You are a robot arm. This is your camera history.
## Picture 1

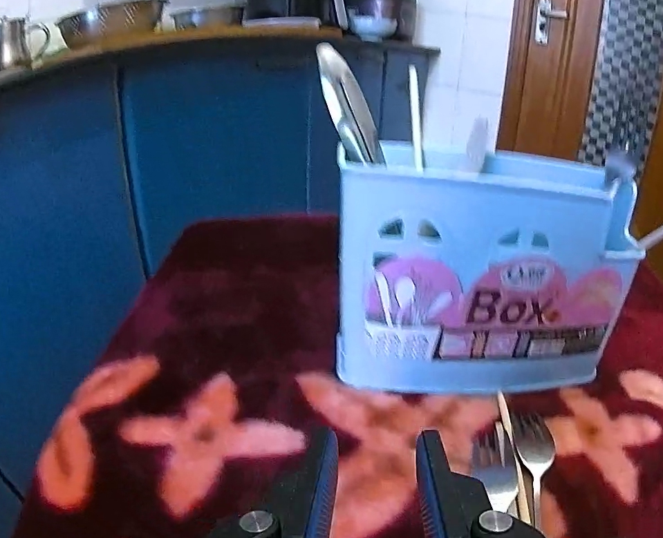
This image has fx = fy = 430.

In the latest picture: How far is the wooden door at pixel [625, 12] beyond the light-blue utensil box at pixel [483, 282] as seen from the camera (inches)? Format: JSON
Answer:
{"result_in": 31.0}
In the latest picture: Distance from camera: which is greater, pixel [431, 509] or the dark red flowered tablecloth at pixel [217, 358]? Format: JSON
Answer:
{"result": "dark red flowered tablecloth at pixel [217, 358]"}
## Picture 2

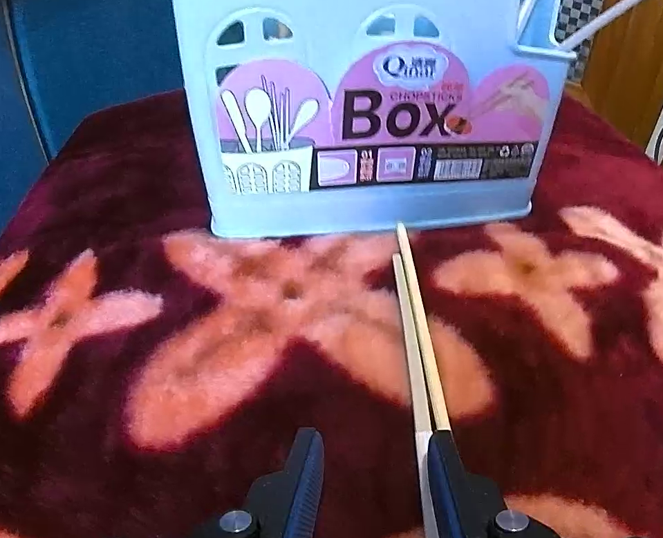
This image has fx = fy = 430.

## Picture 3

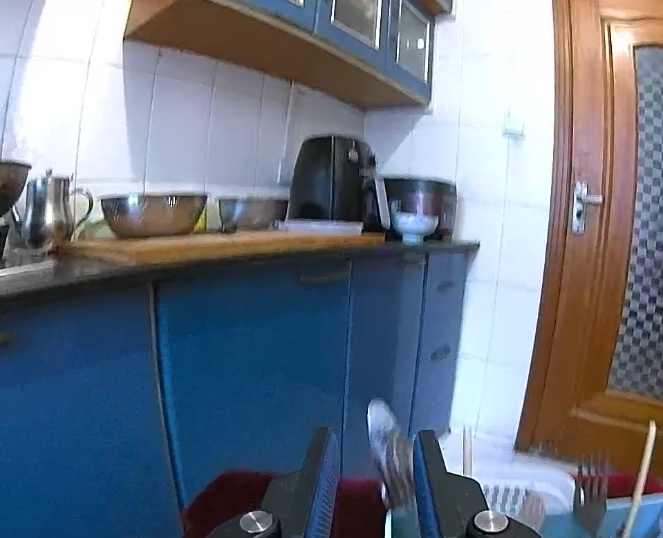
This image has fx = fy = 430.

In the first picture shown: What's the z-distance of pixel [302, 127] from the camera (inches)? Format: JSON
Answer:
{"result_in": 36.5}
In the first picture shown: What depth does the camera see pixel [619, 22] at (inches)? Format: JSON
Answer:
{"result_in": 40.6}
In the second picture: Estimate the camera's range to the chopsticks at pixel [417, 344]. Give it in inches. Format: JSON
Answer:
{"result_in": 6.2}
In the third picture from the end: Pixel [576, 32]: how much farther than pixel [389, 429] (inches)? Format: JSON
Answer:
{"result_in": 35.6}
